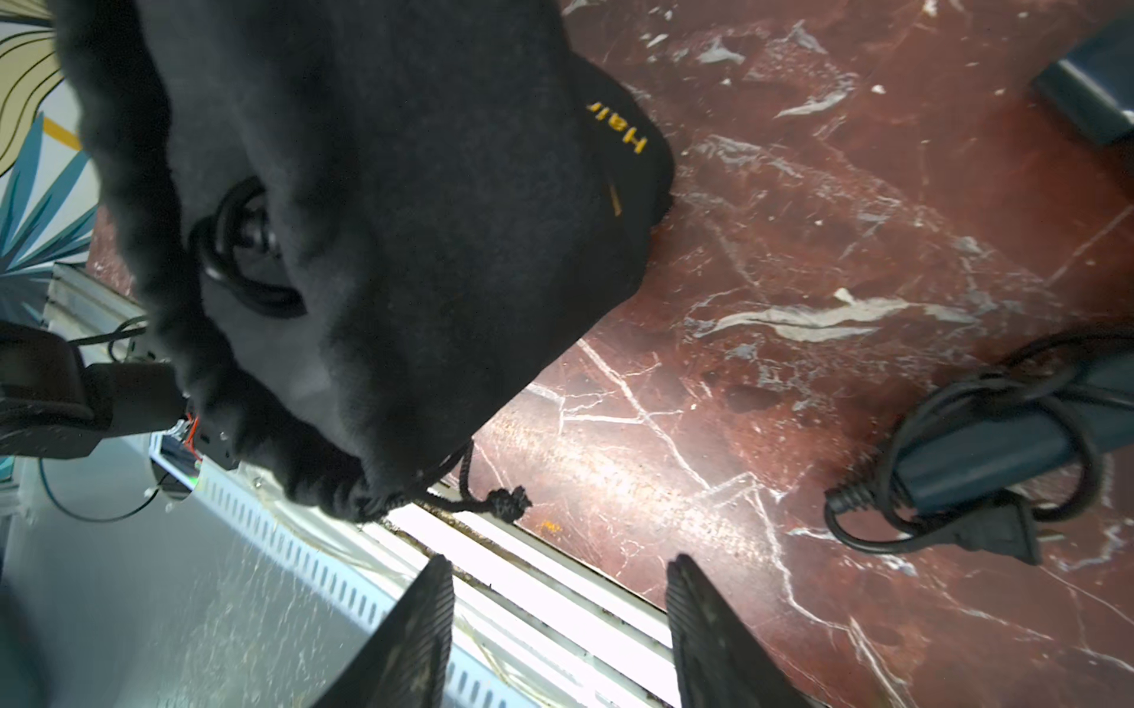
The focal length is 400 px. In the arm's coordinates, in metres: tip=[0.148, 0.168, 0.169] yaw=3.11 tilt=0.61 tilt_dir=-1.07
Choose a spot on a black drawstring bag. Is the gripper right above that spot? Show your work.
Black drawstring bag: pixel (462, 168)
Spot straight below the gripper: (647, 451)
Gap right in the image ~ -0.023 m
Gap up in the image ~ 0.092 m
Image right, in the arm's axes = (cos(yaw), sin(yaw)) = (cos(3.11), sin(3.11)) = (-1.000, 0.032)
Image up, in the arm's axes = (-sin(yaw), cos(yaw)) = (-0.032, -1.000)
Move = gap right * image right + gap up * image up = -0.023 * (-1.000, 0.032) + 0.092 * (-0.032, -1.000) = (0.020, -0.093) m
Target = tip + move = (0.148, 0.168) + (0.020, -0.093) = (0.168, 0.075) m
Distance to move = sqrt(0.020**2 + (-0.093)**2) = 0.095 m
Lined up (within 0.02 m)? 0.095 >= 0.02, so no
